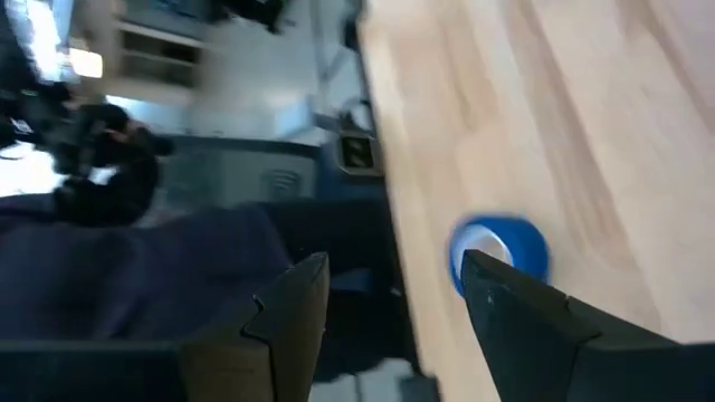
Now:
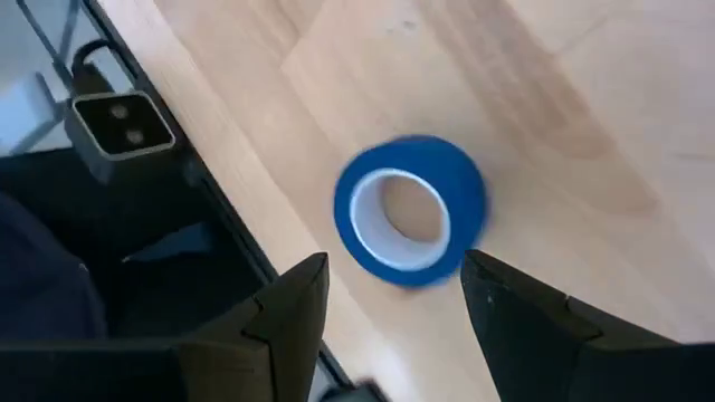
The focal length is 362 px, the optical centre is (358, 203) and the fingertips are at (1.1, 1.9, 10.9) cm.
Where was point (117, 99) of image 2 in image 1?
[359, 139]
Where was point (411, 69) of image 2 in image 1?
[526, 175]
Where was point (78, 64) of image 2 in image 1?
[346, 110]
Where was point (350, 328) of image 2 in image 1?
[439, 337]
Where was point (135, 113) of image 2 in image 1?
[364, 149]
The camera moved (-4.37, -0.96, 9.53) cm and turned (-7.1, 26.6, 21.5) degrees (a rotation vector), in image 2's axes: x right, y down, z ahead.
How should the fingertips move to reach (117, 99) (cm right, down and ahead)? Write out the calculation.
Match in image 1: (359, 139)
Lens distortion: small, but the parallax is too slight for a reliable depth
Depth by eye ≈ 21.8 cm
Right of the camera ≈ -14.7 cm
Down from the camera ≈ -6.3 cm
Offset = (right, down, depth) − fingertips = (-14.7, -6.3, 21.8) − (1.1, 1.9, 10.9) = (-15.8, -8.2, 10.9) cm
Between the fingers? no
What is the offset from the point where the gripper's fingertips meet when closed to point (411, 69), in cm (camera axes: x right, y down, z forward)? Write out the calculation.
Match in image 1: (526, 175)
Lens distortion: small
With the camera's turn undone = (526, 175) rotated by (7.1, -26.6, -21.5) degrees = (324, 108)
Shift in x = 324 − 411 = -87 px
Pixels from centre = 324 − 358 = -34 px
Depth = (focal length × move right − pixels from centre × move ahead) / shift = (362 × (-4.37) − (-34) × 9.53) / (-87) = (-1581.94 − (-324.02)) / (-87) = -1257.92 / (-87) = 14.5 cm
Right of the camera = (x − centre x) × depth / focal length = (411 − 358) × 14.5 / 362 = 2.1 cm
Down from the camera = (y − centre y) × depth / focal length = (69 − 203) × 14.5 / 362 = -5.4 cm
Offset = (right, down, depth) − fingertips = (2.1, -5.4, 14.5) − (1.1, 1.9, 10.9) = (1.0, -7.3, 3.6) cm
Between the fingers? no
